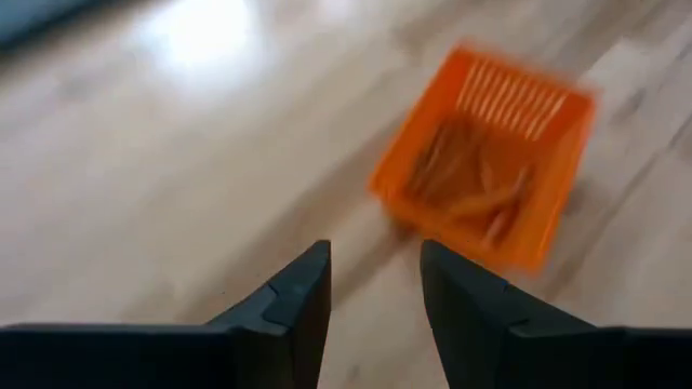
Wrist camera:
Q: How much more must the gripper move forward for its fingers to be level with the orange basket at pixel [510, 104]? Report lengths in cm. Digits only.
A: 19.6
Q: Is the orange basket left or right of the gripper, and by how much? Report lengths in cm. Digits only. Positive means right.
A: 12.1
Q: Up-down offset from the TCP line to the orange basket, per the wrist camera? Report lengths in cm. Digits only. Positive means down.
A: -3.0
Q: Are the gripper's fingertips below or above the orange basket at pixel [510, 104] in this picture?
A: below
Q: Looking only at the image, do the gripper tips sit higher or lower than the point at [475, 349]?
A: higher
